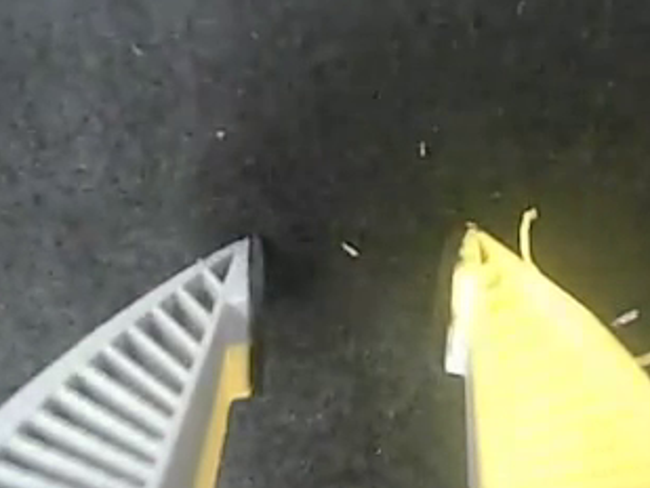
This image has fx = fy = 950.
Range to pixel (87, 289)? Round it. Spell it out.

Six inches

What's the range from the camera to pixel (53, 156)? Round it. Spell it out.

Six inches

At what distance from the camera does pixel (175, 49) appear? Round it. Spell it out.

Five inches

Pixel (291, 135) from pixel (606, 285), distance? Round it. Spell it out.

Two inches

distance camera pixel (606, 285)
Round it. Spell it out.

Six inches

how far away is pixel (329, 192) from the camera in this shot
Round it. Spell it out.

Five inches

what is distance of pixel (373, 173) to the camera
Round it. Spell it out.

Five inches

From where this photo was taken, how far away is pixel (291, 135)? Round it. Spell it out.

Five inches

